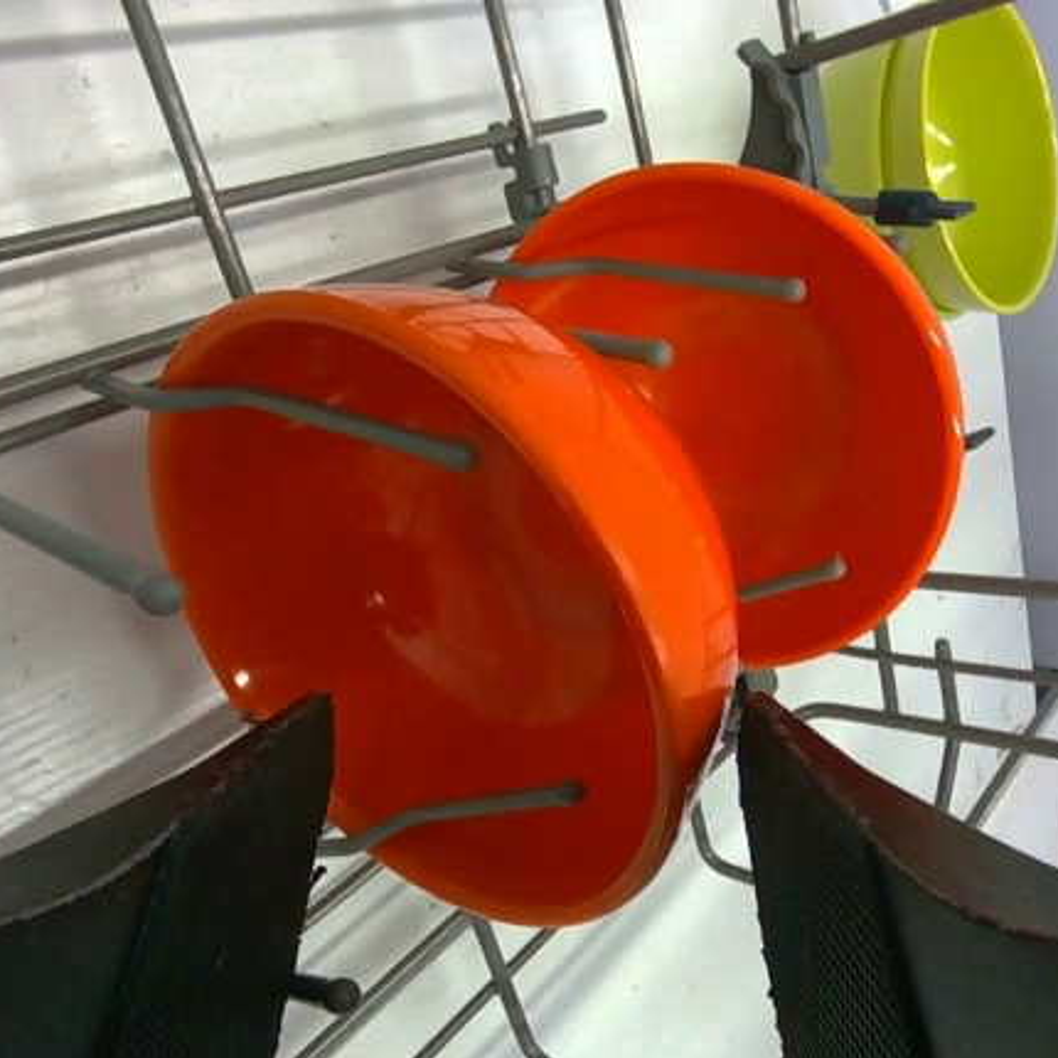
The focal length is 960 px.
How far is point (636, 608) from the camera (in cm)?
11.6
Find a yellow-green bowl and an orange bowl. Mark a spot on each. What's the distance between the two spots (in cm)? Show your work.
Yellow-green bowl: pixel (965, 116), depth ≈ 38.1 cm
Orange bowl: pixel (517, 621), depth ≈ 18.8 cm
Difference across the image ≈ 25.8 cm
Depth difference = 38.1 − 18.8 = 19.3 cm
Total distance = √(difference across the image² + depth difference²) = √(25.8² + 19.3²) = 32.2 cm
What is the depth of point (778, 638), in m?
0.22
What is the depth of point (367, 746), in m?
0.19
